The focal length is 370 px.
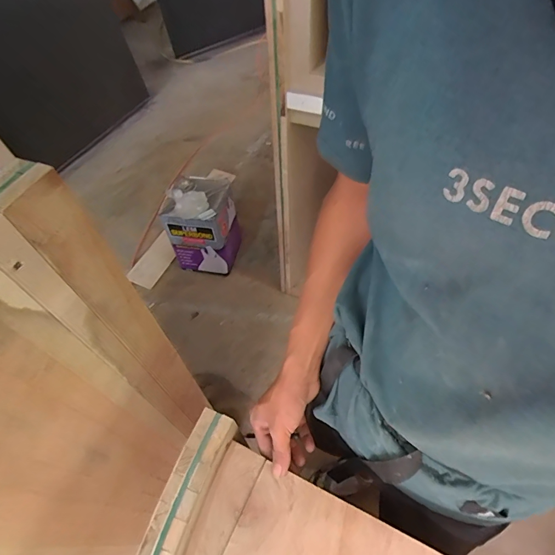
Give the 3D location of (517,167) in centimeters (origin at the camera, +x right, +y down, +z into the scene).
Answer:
(11.2, -5.1, 17.4)

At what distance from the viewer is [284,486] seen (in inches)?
18.22

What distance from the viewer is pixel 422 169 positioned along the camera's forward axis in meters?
0.214

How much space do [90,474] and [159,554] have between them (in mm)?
193

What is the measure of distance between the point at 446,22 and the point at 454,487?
40.8 centimetres

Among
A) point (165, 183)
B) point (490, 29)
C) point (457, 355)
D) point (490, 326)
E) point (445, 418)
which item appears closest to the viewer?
point (490, 29)

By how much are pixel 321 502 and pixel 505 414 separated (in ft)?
0.979

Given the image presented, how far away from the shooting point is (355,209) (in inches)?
16.91

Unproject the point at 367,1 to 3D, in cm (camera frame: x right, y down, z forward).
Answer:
(5.1, -15.5, 21.0)

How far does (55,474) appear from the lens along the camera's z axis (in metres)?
0.464

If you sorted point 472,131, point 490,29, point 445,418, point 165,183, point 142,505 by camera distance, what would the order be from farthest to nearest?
point 165,183
point 142,505
point 445,418
point 472,131
point 490,29

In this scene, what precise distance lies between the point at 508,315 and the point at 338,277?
246mm

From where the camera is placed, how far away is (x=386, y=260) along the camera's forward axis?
12.26 inches

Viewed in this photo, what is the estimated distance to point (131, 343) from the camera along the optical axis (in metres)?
0.518

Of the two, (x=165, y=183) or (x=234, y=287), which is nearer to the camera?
(x=234, y=287)

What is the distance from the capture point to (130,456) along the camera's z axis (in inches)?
24.57

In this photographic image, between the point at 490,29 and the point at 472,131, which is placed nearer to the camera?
the point at 490,29

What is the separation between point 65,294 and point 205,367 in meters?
1.268

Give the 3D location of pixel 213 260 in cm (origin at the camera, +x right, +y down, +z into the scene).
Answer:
(-29.8, -8.1, 174.4)

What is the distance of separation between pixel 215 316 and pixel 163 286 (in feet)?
1.211

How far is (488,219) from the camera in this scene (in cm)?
19.5

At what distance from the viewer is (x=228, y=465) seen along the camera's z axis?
482 mm

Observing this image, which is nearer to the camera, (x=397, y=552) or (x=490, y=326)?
(x=490, y=326)
